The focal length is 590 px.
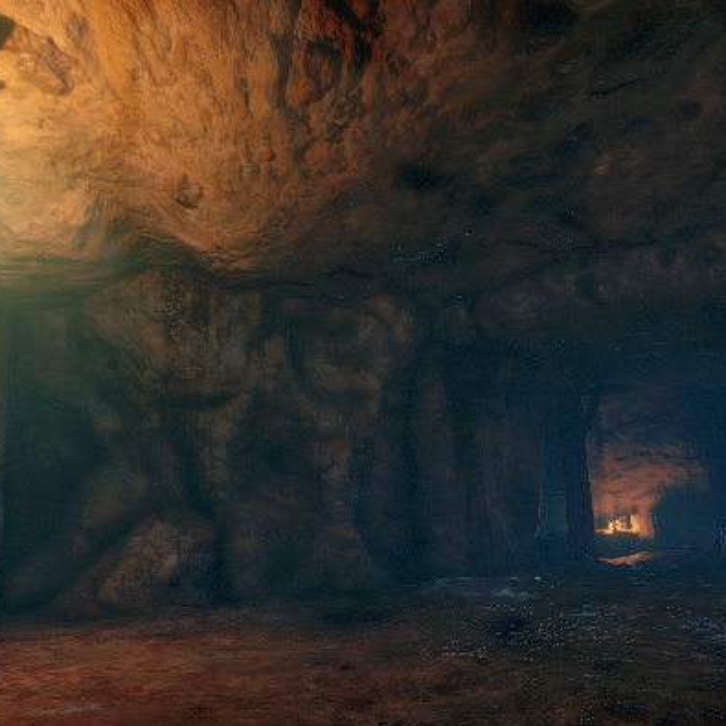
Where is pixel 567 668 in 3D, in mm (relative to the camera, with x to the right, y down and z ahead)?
(1294, 1956, 3592)

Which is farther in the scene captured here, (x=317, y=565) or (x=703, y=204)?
(x=317, y=565)

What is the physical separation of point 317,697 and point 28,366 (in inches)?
339

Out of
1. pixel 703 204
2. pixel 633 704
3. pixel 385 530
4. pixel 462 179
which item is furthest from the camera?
pixel 385 530

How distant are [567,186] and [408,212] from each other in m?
2.21

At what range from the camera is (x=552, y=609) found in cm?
684

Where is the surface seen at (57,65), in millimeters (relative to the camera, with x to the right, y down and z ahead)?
(-2648, -2515, 5317)

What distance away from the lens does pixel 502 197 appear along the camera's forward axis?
800 cm

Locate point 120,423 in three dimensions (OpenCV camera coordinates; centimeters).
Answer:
(-427, 111, 1003)

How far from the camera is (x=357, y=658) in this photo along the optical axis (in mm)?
4242

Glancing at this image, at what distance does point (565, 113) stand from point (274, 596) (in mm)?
7040

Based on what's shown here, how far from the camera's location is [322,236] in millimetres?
7411

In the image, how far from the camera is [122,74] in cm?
552

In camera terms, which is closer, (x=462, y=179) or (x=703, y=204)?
(x=462, y=179)

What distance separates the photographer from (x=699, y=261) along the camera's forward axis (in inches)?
364

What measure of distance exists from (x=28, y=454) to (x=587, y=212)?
32.3 ft

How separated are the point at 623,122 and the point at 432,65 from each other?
2566mm

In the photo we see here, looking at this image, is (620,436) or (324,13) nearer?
(324,13)

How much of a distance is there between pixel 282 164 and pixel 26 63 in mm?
2319

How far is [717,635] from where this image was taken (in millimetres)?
5101

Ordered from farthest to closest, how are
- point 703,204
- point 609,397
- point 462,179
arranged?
point 609,397
point 703,204
point 462,179

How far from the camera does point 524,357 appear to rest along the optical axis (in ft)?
42.7

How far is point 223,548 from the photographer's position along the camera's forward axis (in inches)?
339
